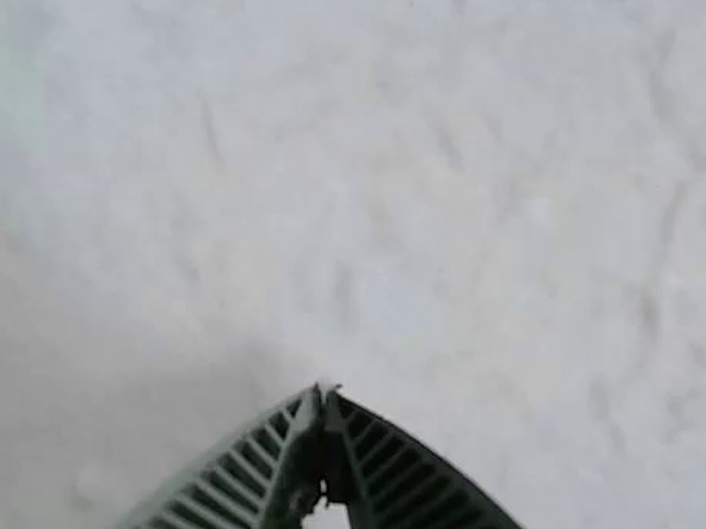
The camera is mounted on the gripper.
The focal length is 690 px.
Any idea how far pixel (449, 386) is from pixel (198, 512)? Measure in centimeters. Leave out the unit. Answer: 6.0
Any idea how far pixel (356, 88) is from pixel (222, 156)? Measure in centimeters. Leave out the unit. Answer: 3.1
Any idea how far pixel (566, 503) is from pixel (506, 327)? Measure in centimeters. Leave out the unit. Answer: 3.6
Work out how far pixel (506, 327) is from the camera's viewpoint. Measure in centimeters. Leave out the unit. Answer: 13.8
